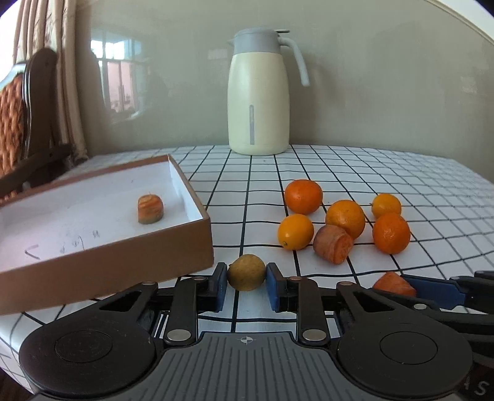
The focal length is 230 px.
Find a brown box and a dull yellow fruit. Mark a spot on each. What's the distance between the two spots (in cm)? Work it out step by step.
Brown box: pixel (123, 259), depth ≈ 14.3 cm
Dull yellow fruit: pixel (247, 272), depth ≈ 13.7 cm
Difference across the image ≈ 8.6 cm
Depth difference = 14.3 − 13.7 = 0.6 cm
Straight-line distance = √(difference across the image² + depth difference²) = √(8.6² + 0.6²) = 8.6 cm
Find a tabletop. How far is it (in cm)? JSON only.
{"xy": [386, 173], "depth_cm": 37.1}
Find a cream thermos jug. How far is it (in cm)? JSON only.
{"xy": [258, 92], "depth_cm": 39.4}
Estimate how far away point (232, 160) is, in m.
0.437
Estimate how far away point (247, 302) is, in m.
0.151
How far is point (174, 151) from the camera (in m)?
0.522
